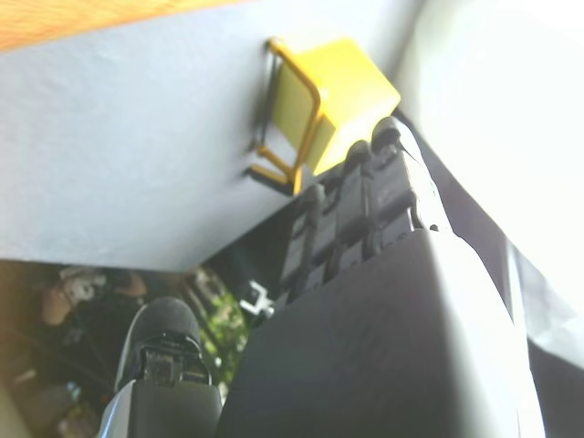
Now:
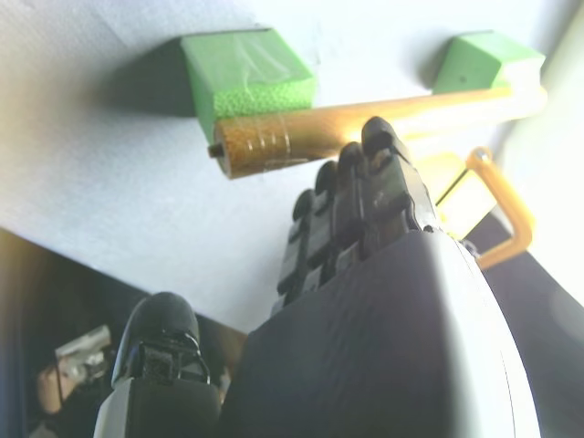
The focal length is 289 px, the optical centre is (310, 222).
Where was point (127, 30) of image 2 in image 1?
out of view
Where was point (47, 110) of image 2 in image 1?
out of view
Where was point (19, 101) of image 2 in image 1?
out of view
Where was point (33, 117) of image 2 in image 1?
out of view
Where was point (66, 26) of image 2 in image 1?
out of view
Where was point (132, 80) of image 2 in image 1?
out of view
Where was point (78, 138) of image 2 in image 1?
out of view
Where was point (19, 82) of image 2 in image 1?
out of view
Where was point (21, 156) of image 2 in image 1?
out of view
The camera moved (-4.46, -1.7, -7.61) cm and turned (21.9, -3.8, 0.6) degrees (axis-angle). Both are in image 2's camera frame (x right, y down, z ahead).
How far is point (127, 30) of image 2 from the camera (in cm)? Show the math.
Match in image 1: out of view, so can't triangulate
Depth by eye ≈ 11.1 cm
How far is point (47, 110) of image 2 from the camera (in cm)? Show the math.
Match in image 1: out of view, so can't triangulate
Depth by eye ≈ 11.6 cm
